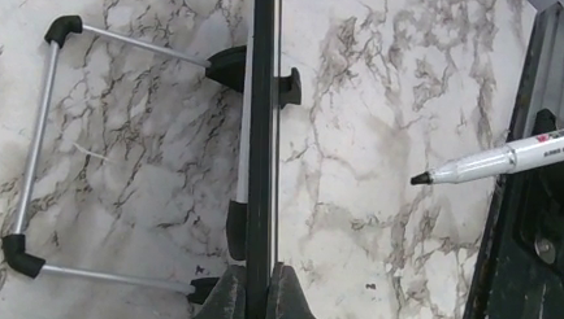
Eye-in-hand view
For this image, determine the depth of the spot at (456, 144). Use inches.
It's 21.0 in away.

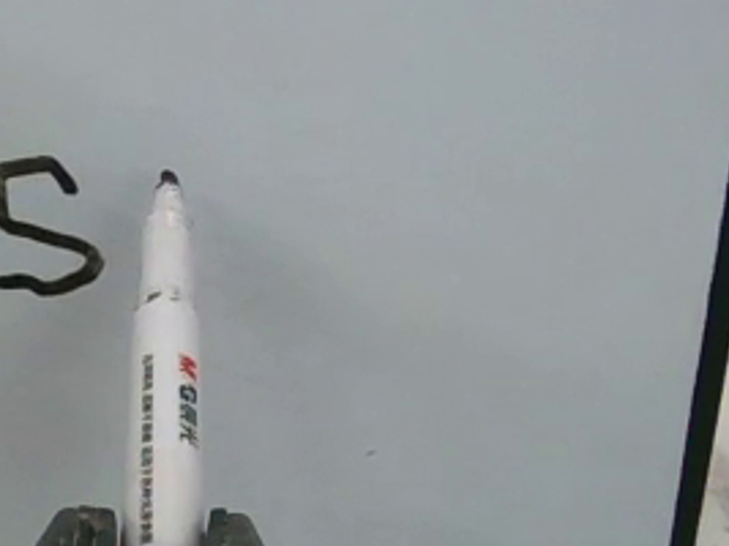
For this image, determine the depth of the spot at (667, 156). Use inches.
It's 9.0 in away.

